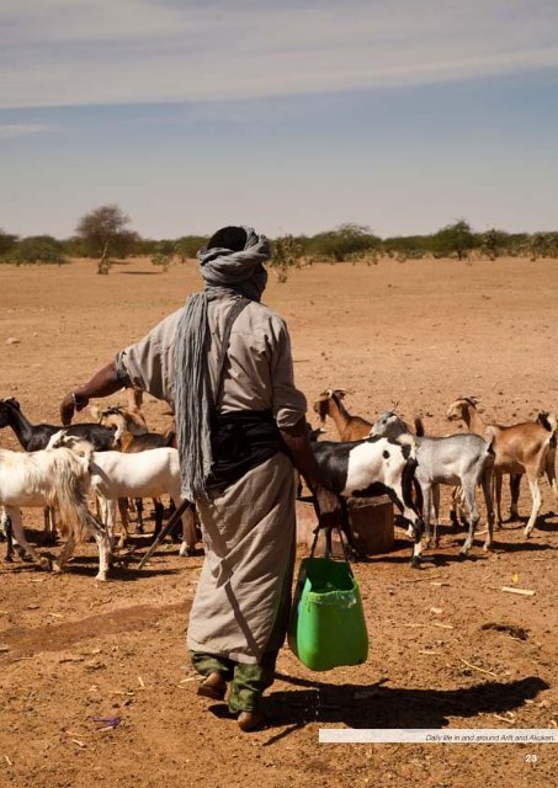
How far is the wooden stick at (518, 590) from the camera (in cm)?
819.5
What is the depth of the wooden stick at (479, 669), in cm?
660.5
